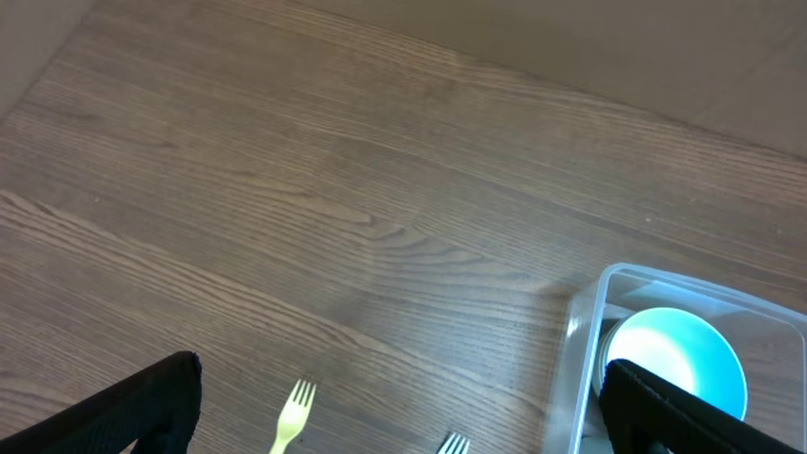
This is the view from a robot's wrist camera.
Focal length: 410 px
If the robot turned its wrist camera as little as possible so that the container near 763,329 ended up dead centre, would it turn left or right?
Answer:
Right.
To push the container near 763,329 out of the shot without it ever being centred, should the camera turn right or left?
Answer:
Left.
